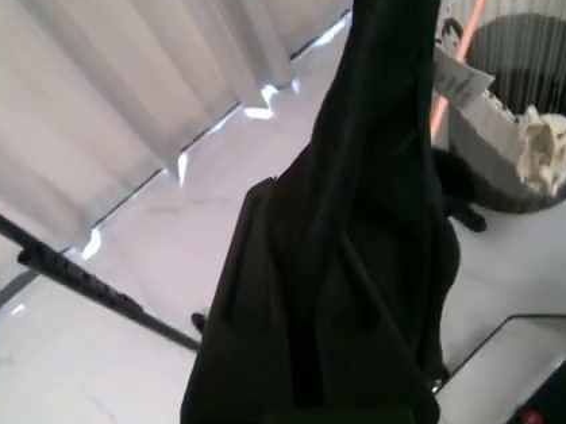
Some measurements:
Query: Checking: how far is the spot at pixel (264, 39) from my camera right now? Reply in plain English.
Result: About 1483mm from the camera.
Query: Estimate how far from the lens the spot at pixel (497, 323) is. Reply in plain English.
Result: The spot at pixel (497, 323) sits about 1050mm away.
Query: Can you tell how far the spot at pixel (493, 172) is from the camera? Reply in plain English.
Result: 1004mm from the camera.
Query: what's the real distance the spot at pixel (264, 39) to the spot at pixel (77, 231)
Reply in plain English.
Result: Approximately 937mm.
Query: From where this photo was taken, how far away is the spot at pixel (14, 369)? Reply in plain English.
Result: It's 1370mm away.
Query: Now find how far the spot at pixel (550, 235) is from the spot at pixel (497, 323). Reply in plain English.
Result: Approximately 263mm.
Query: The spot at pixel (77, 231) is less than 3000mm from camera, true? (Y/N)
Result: Y
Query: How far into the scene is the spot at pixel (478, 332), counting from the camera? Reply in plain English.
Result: 1051mm from the camera.
